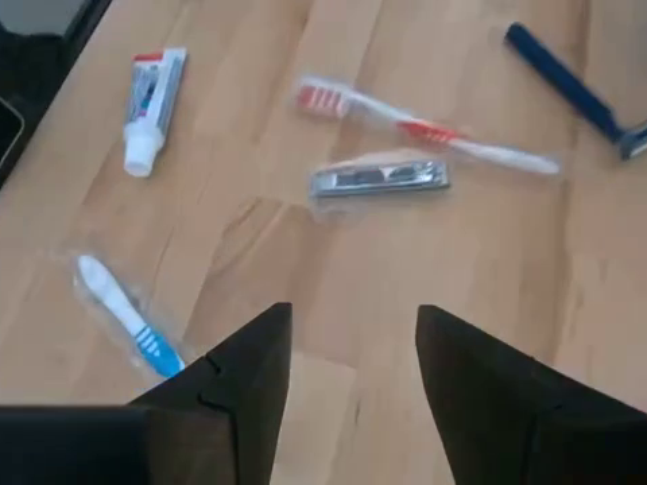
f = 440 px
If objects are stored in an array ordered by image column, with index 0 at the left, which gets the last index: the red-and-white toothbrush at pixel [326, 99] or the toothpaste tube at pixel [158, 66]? the red-and-white toothbrush
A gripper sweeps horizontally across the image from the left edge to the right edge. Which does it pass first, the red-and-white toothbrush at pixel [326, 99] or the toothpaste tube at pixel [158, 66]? the toothpaste tube
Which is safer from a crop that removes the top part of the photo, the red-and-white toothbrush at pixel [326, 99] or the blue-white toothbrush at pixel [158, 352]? the blue-white toothbrush
